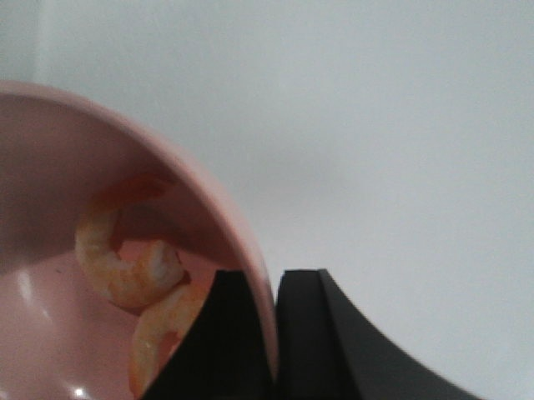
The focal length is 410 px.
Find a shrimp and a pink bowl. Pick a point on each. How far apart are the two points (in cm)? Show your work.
Shrimp: at (171, 316), depth ≈ 16.0 cm
Pink bowl: at (65, 147), depth ≈ 14.0 cm
Offset across the image ≈ 7.0 cm
Depth offset = 16.0 - 14.0 = 2.0 cm
Total distance = sqrt(offset across the image^2 + depth offset^2) = sqrt(7.0^2 + 2.0^2) = 7.3 cm
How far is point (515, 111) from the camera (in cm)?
23.9
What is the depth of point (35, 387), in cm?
15.4
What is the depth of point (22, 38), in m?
0.226
